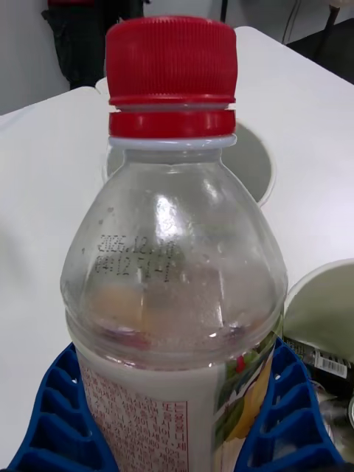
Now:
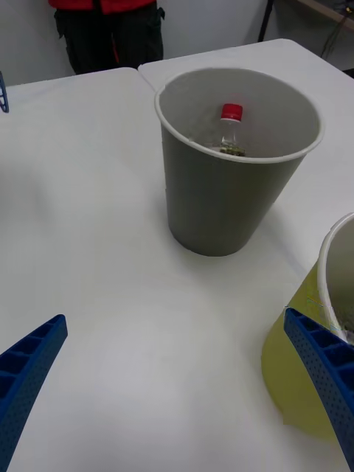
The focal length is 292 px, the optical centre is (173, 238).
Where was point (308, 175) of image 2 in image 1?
[277, 184]
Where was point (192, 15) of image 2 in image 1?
[146, 4]
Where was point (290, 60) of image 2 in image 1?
[249, 51]
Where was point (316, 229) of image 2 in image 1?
[288, 245]
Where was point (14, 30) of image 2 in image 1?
out of view
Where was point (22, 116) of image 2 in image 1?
out of view
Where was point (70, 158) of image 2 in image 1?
[37, 205]
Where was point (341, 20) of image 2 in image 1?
out of view
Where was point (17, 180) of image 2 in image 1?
out of view
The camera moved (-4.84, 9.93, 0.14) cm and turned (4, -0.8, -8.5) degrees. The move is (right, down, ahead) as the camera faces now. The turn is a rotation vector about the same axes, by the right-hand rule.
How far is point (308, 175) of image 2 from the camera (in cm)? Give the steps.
Match in image 1: (277, 184)
Lens distortion: small
Without the rotation = (277, 184) rotated by (-4, 0.8, 8.5) degrees = (286, 221)
Disparity in y = 221 − 175 = 46 px
Pixels from centre = 221 − 238 = -17 px
Depth = (focal length × move down − pixels from centre × move ahead) ÷ disparity = (292 × 9.93 − (-17) × 0.14) ÷ 46 = (2899.56 − (-2.38)) ÷ 46 = 2901.94 ÷ 46 = 63.1 cm
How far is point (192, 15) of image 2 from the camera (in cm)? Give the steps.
Match in image 1: (146, 4)
Lens distortion: too large to triangulate
Estimated depth ≈ 153.7 cm
